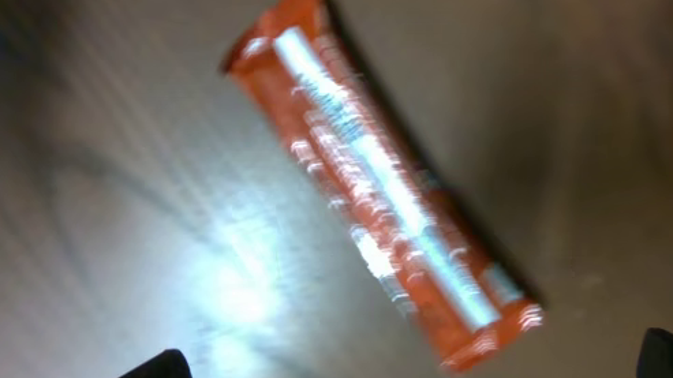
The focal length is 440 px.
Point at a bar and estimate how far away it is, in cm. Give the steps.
Position in the image: (378, 178)
Opposite edges: (265, 13), (496, 351)
Size in the image = sqrt((496 - 265)^2 + (351 - 13)^2) = 409 px
Real size: about 17.9 cm
Depth = focal length * real size / size in the image = 440 * 17.9 / 409 = 19.3 cm
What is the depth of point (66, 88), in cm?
20.5
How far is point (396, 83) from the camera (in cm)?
19.3
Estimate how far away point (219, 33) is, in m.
0.195
